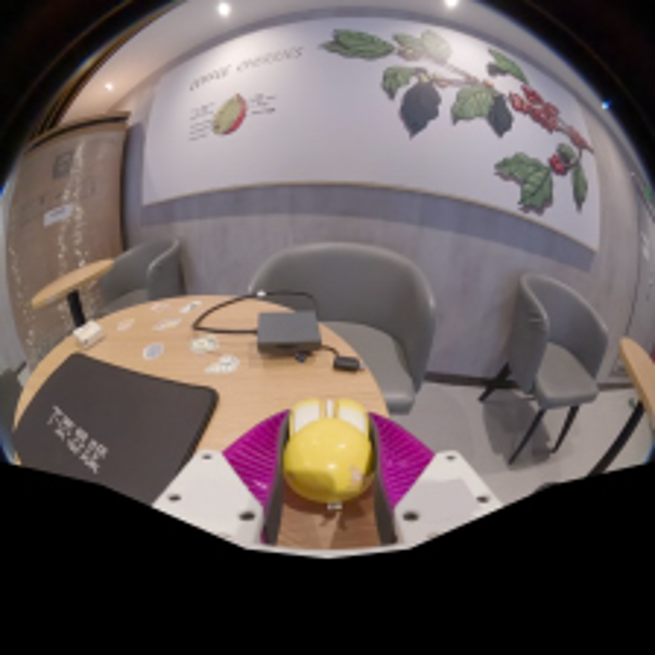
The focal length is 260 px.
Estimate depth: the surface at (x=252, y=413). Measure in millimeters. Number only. 214
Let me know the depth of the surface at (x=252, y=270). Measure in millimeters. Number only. 1386
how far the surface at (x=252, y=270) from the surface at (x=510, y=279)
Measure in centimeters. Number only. 141.6
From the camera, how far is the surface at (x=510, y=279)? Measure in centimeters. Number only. 107.2
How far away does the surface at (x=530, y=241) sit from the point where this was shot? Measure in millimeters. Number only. 939
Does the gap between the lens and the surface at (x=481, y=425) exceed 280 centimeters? nope
